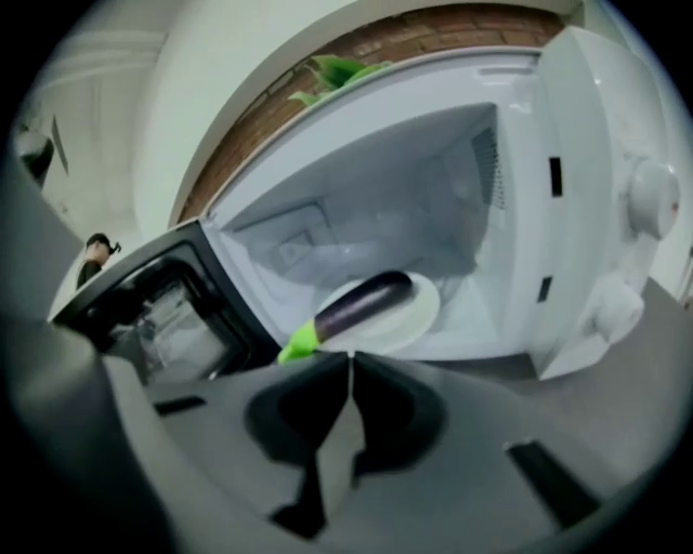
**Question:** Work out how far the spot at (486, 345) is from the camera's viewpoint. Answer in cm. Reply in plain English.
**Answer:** Close to 11.9 cm.

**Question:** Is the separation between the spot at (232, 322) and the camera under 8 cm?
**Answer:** No.

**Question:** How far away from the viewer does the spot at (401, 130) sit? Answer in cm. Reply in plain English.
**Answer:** 7.7 cm from the camera.

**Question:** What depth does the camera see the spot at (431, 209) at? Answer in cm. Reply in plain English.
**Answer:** 28.5 cm, roughly.

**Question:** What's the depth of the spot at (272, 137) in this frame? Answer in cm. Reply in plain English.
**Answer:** The depth is 8.9 cm.

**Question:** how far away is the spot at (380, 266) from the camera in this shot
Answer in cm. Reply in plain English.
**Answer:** Somewhere near 31.2 cm.

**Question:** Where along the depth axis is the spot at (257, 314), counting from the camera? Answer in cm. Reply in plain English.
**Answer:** Its depth is about 21.9 cm.

